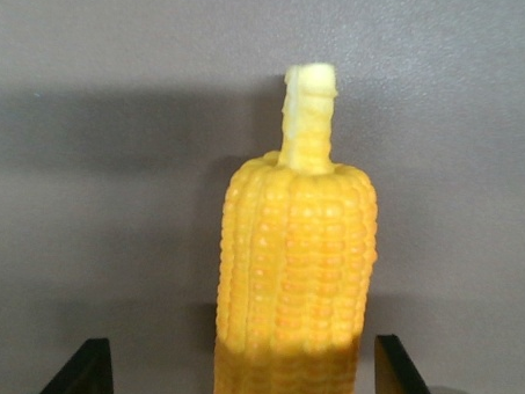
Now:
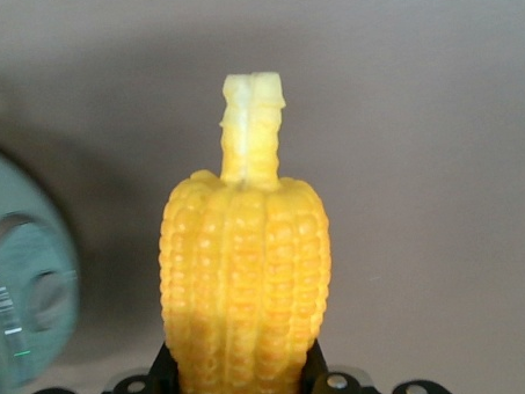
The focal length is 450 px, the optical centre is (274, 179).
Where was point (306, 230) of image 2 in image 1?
moved
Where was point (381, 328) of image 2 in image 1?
out of view
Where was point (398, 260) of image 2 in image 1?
out of view
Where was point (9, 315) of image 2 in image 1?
out of view
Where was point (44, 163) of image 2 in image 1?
out of view
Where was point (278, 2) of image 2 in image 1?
out of view
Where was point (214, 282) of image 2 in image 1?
moved
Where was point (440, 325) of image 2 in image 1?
out of view
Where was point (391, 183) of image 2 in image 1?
out of view
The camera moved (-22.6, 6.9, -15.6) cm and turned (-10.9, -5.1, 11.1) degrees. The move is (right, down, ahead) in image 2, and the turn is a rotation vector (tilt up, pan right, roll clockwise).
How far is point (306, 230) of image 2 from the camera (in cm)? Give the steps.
Same point in image 1: it moved, so can't triangulate
Estimated depth: about 11.8 cm
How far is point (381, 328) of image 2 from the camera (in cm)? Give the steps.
Same point in image 1: out of view, so can't triangulate
Estimated depth: about 41.6 cm
